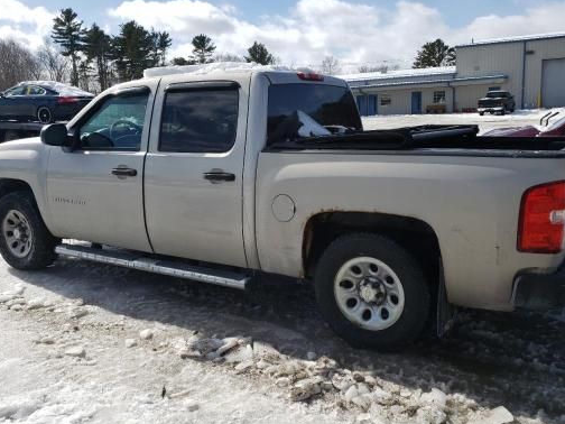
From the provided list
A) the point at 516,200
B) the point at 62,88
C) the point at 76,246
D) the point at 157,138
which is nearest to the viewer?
the point at 516,200

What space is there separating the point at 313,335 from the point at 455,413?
4.26 ft

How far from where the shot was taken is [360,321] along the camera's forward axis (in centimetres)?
378

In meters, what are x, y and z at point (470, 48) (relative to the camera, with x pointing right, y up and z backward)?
(16.30, 14.16, -48.34)

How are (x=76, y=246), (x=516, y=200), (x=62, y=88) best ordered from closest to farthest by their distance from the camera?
(x=516, y=200)
(x=76, y=246)
(x=62, y=88)

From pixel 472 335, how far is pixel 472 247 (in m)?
1.09

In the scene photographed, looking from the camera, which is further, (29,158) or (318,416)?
(29,158)

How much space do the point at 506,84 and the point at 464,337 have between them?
4748 cm

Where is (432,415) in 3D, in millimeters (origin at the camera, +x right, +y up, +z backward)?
(810, -1101, -3015)

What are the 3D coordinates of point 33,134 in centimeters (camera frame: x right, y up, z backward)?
(-818, 256, -1865)

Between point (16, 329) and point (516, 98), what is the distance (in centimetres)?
4845

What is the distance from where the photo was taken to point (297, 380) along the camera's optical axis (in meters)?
3.44

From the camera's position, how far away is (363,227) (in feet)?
12.4

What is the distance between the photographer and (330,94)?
4.91m

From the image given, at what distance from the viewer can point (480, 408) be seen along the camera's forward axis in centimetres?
307

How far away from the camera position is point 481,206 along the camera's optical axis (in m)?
3.15

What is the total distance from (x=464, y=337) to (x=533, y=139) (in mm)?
1751

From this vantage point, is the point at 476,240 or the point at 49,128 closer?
the point at 476,240

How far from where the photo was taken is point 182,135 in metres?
4.52

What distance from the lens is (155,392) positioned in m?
3.36

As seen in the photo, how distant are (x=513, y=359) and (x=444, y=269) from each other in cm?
86

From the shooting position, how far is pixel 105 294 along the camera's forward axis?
16.9 ft
